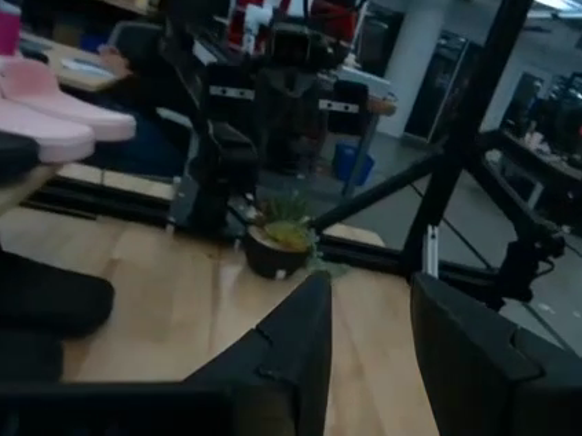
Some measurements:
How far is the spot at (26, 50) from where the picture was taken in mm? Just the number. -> 1900
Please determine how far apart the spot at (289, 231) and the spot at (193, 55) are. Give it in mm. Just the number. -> 331
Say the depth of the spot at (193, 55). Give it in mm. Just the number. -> 735
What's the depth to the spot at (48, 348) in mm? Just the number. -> 399
